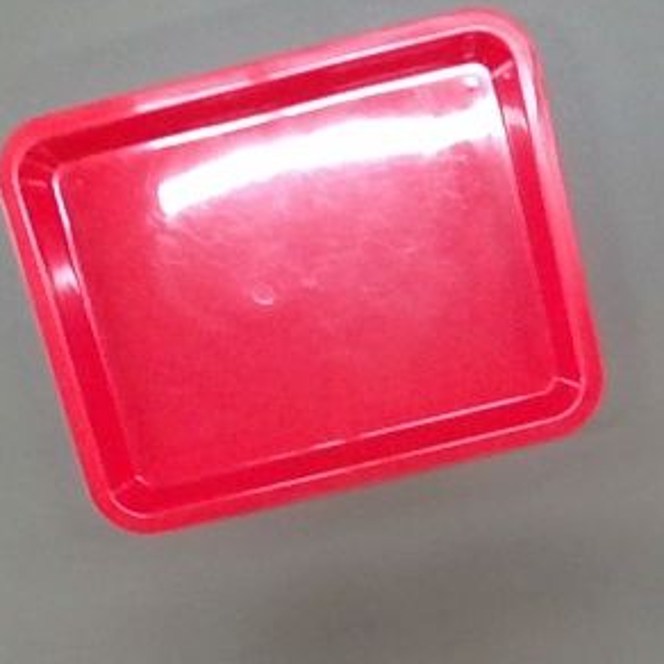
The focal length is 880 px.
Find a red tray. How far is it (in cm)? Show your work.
Location: (303, 271)
Edge pixels: (44, 339), (567, 208)
Apparent span = √((567 - 44)² + (339 - 208)²) = 539 px
Real span ≈ 32.6 cm
Depth = focal length · real span / apparent span = 880 · 32.6 / 539 = 53.2 cm
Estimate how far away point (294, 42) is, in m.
0.543
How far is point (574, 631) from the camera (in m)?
0.602
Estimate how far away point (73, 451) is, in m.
0.578
